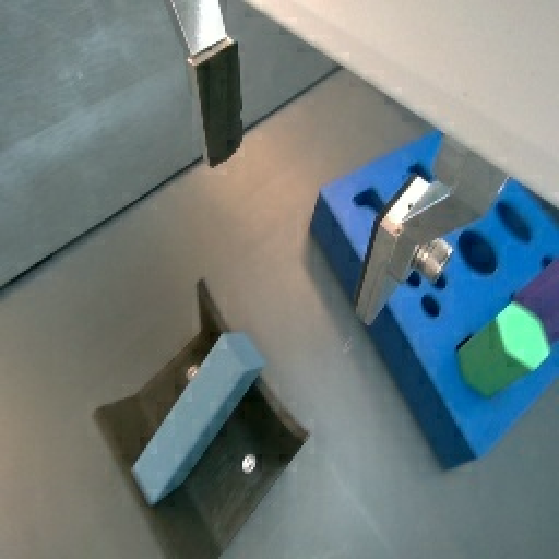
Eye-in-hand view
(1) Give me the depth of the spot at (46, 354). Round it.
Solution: 0.30 m
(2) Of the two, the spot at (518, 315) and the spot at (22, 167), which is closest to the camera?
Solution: the spot at (518, 315)
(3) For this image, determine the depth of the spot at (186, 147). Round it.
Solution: 0.40 m
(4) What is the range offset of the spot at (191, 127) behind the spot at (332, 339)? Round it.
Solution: 0.06 m
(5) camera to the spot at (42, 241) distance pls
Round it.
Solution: 0.33 m
